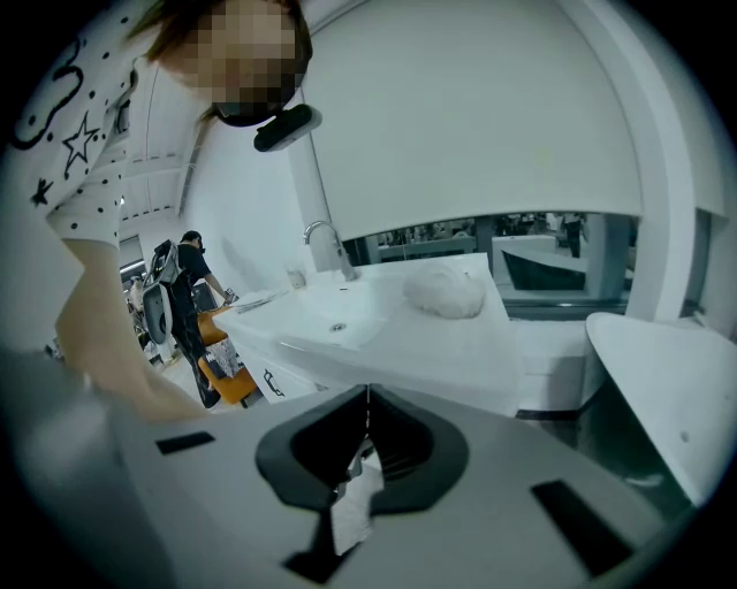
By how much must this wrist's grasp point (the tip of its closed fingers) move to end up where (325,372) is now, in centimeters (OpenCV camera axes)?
(-6.0, 6.6, 13.3)

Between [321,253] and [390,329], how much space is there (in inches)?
28.94

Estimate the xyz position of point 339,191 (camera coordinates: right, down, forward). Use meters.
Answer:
(-0.164, -0.538, 0.831)

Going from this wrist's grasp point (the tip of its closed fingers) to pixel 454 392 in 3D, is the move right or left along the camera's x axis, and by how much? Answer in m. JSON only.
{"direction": "right", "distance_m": 0.087}

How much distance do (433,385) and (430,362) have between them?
30 mm

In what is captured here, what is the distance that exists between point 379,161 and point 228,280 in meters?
2.015

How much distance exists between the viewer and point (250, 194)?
3.063ft

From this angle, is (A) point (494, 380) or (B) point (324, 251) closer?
(A) point (494, 380)

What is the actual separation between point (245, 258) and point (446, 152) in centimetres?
153.5

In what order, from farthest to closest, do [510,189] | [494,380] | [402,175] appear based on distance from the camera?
[402,175]
[510,189]
[494,380]

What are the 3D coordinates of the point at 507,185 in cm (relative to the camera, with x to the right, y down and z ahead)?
(50.8, -39.7, 47.7)

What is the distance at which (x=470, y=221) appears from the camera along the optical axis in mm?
628

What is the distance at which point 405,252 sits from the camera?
4.586 ft

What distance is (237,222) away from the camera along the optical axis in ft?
3.708

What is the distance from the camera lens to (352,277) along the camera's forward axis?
0.684 meters

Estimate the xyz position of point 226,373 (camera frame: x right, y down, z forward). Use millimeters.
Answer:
(-888, 500, 826)

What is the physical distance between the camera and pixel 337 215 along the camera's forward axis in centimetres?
89.3

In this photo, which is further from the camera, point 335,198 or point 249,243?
point 249,243

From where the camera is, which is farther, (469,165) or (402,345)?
(469,165)

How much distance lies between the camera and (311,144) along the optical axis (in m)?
0.785

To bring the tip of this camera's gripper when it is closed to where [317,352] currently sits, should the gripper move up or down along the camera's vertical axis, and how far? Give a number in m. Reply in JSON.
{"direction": "down", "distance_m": 0.034}

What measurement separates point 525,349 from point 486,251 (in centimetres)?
44.0

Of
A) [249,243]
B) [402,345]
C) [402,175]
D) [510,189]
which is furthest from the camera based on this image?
[249,243]

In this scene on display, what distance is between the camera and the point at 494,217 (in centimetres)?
57.4

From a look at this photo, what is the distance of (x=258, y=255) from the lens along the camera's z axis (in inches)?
44.27

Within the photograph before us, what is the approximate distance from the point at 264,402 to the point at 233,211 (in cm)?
151.0

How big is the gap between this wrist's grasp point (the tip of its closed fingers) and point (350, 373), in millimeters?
115
